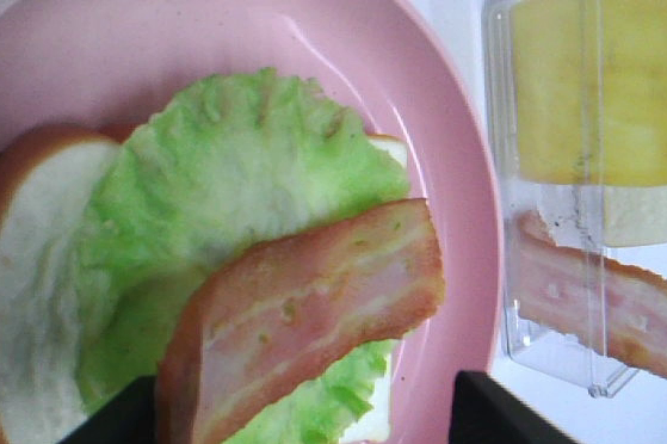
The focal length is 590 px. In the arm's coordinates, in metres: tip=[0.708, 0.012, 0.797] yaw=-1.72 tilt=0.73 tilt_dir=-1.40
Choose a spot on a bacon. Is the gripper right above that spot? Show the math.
Bacon: at (300, 315)
Spot straight below the gripper: (219, 372)
Offset right in the picture ≈ 0.028 m
Offset up in the picture ≈ 0.009 m
Picture right, in the arm's axes = (cos(yaw), sin(yaw)) = (cos(-1.72), sin(-1.72)) = (-0.149, -0.989)
Picture up, in the arm's axes = (-sin(yaw), cos(yaw)) = (0.989, -0.149)
Move = offset right * picture right + offset up * picture up = 0.028 * (-0.149, -0.989) + 0.009 * (0.989, -0.149) = (0.005, -0.029) m
Goal = tip + move = (0.708, 0.012) + (0.005, -0.029) = (0.713, -0.017) m
Distance to move = sqrt(0.005^2 + (-0.029)^2) = 0.029 m
Lined up (within 0.02 m)? 0.029 >= 0.02, so no
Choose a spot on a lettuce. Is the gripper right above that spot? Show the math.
Lettuce: at (228, 179)
Spot straight below the gripper: (219, 372)
Offset right in the picture ≈ 0.010 m
Offset up in the picture ≈ 0.046 m
Picture right, in the arm's axes = (cos(yaw), sin(yaw)) = (cos(-1.72), sin(-1.72)) = (-0.149, -0.989)
Picture up, in the arm's axes = (-sin(yaw), cos(yaw)) = (0.989, -0.149)
Move = offset right * picture right + offset up * picture up = 0.010 * (-0.149, -0.989) + 0.046 * (0.989, -0.149) = (0.044, -0.017) m
Goal = tip + move = (0.708, 0.012) + (0.044, -0.017) = (0.752, -0.005) m
Distance to move = sqrt(0.044^2 + (-0.017)^2) = 0.047 m
Lined up (within 0.02 m)? 0.047 >= 0.02, so no
